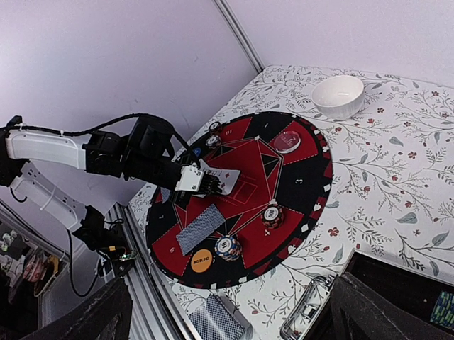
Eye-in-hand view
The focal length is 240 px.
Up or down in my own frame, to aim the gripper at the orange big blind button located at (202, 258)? Down.
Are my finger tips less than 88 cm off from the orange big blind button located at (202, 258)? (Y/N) Y.
